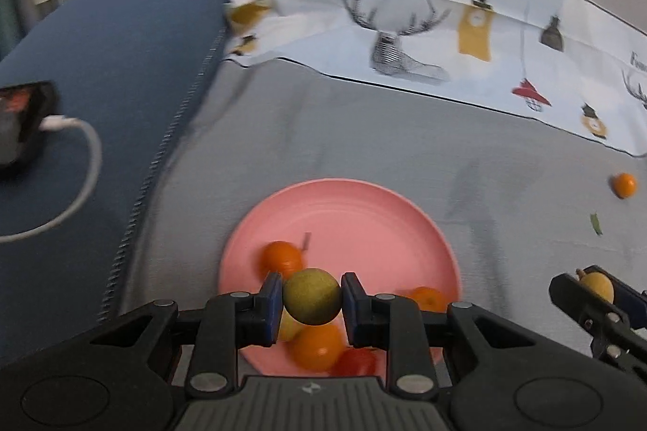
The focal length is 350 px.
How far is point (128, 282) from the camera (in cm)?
25.7
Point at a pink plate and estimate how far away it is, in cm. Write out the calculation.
Location: (364, 229)
Edges: (232, 234), (446, 242)
Size in the image = √((446 − 232)² + (242 − 234)²) = 214 px
Physical size ≈ 18.9 cm
Depth = focal length × physical size / size in the image = 350 × 18.9 / 214 = 30.9 cm
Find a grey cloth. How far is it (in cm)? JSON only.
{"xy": [513, 191], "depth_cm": 37.4}
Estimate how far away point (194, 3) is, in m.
0.37
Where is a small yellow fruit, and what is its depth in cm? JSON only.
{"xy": [311, 293], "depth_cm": 12.8}
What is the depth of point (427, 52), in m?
0.51
